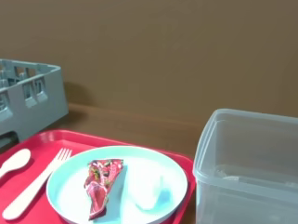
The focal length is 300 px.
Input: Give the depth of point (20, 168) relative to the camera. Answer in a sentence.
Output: Point (20, 168) has a depth from the camera of 45.0 centimeters.
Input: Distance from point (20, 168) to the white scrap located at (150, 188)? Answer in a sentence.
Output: Taking depth into account, the white scrap located at (150, 188) and point (20, 168) are 20.3 centimeters apart.
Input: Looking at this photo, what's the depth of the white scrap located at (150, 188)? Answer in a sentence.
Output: Seen from the camera, the white scrap located at (150, 188) lies at a depth of 39.6 centimeters.
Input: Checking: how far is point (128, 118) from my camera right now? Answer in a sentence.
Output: Point (128, 118) has a depth from the camera of 64.4 centimeters.
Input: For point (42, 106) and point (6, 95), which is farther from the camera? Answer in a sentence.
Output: Looking at point (42, 106) and point (6, 95), the one further back is point (42, 106).
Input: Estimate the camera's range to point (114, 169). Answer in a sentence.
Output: Along the camera's viewing axis, point (114, 169) is 43.6 centimeters out.
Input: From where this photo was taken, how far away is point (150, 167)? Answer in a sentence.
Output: The camera sees point (150, 167) at a depth of 44.8 centimeters.
